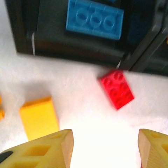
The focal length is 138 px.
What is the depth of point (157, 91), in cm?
22.5
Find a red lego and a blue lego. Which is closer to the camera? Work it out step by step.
Red lego: pixel (117, 89), depth ≈ 17.9 cm
Blue lego: pixel (94, 19), depth ≈ 15.4 cm
Comparison: 15.4 < 17.9
Answer: blue lego
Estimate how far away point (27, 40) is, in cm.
11.8
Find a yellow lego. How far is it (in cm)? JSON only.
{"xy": [39, 117], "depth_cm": 14.0}
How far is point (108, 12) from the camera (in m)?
0.16
